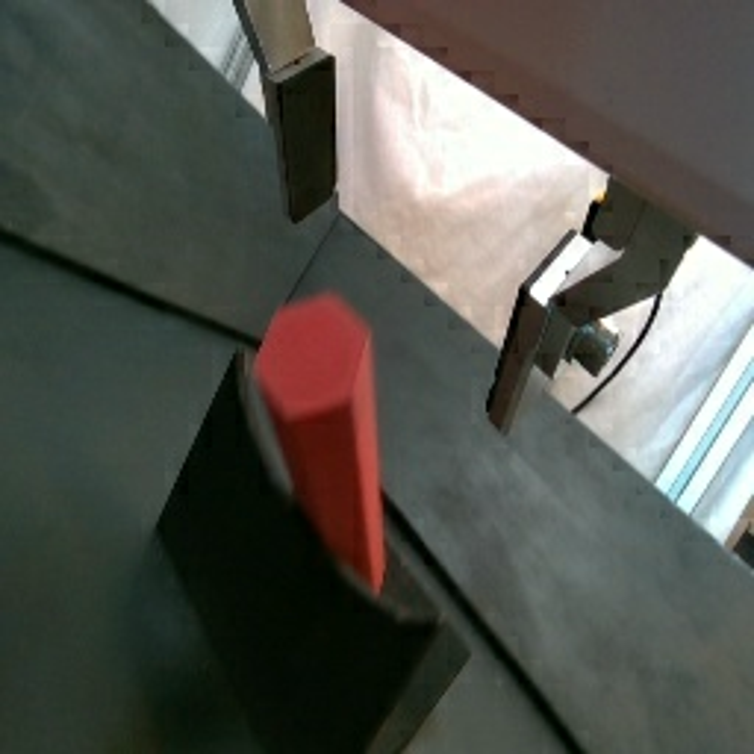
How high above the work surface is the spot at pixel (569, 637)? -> About 38 millimeters.
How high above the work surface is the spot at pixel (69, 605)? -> About 0 millimeters.
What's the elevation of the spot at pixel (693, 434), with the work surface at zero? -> About 203 millimeters.
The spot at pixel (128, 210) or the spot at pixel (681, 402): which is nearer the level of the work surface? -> The spot at pixel (128, 210).
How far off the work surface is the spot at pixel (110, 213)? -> About 37 millimeters.
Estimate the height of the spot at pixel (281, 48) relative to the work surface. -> About 154 millimeters.
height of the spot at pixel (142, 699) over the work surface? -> About 0 millimeters.
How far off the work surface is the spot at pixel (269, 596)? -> About 31 millimeters.
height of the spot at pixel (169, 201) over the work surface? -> About 61 millimeters.
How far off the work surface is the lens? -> About 131 millimeters.
